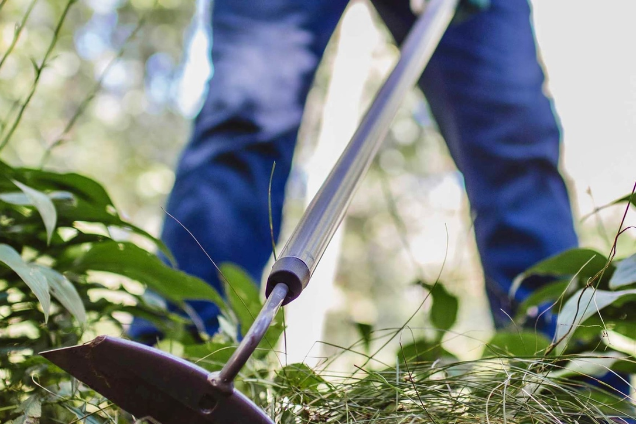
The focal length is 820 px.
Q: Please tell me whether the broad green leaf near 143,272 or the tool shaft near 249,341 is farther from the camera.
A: broad green leaf
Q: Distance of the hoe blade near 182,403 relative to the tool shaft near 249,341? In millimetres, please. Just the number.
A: 59
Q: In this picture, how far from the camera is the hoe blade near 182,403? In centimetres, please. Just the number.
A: 49.7
